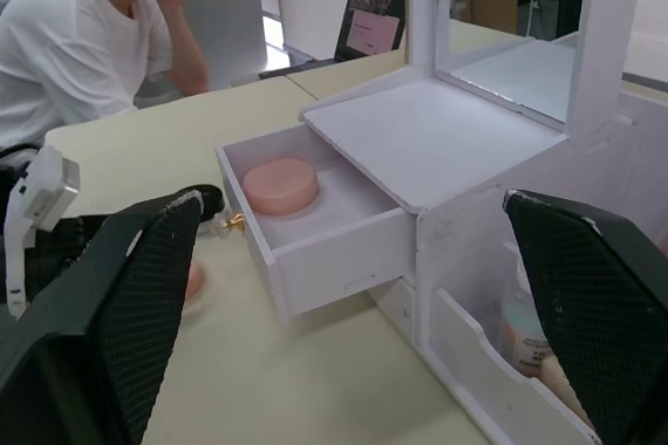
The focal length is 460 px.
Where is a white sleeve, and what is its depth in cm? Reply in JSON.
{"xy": [77, 77], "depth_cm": 87.6}
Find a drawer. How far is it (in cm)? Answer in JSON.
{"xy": [349, 242], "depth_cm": 25.7}
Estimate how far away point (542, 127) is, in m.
0.295
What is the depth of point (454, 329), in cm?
25.8
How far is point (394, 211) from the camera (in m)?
0.262
